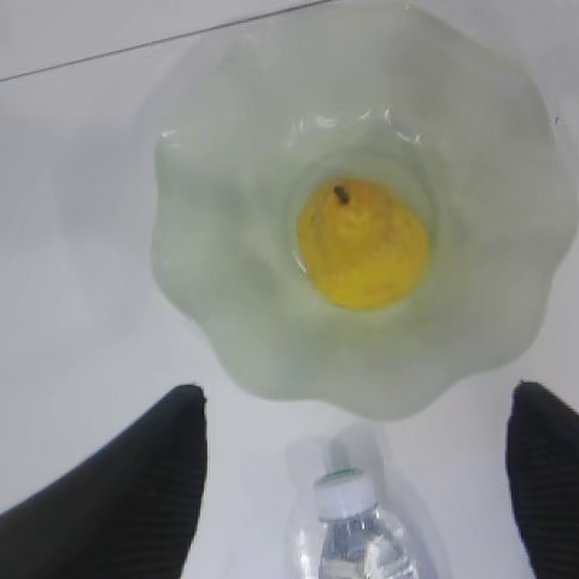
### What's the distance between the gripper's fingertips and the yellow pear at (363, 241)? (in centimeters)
19.3

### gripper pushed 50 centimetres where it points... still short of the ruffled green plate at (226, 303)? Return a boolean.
false

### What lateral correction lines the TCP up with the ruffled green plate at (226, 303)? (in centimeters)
7.4 to the left

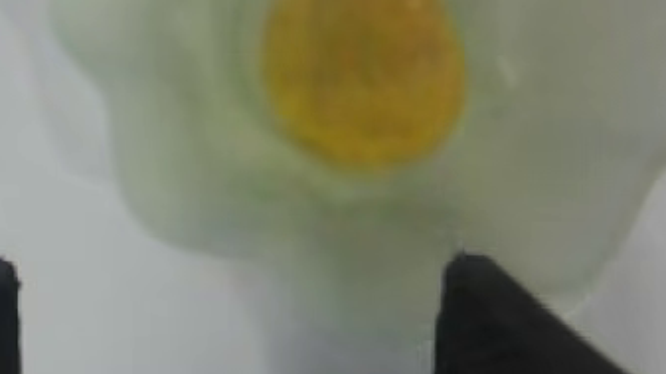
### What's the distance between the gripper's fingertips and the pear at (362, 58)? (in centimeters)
18.4

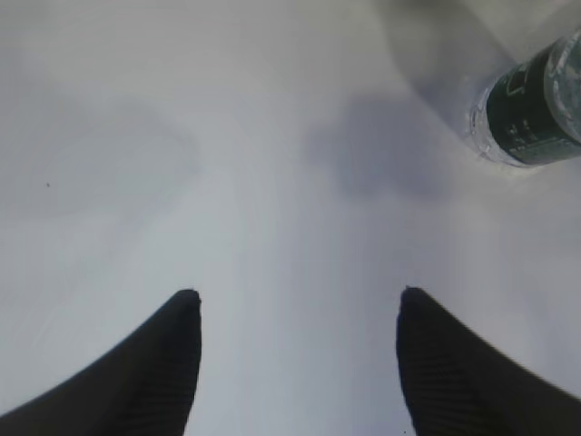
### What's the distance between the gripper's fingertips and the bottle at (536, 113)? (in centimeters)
16.5

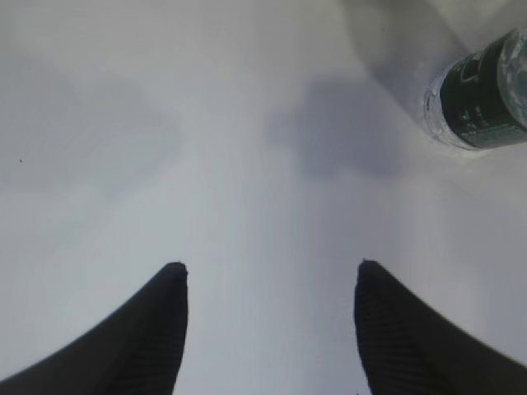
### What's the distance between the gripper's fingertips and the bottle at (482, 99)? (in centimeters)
15.8

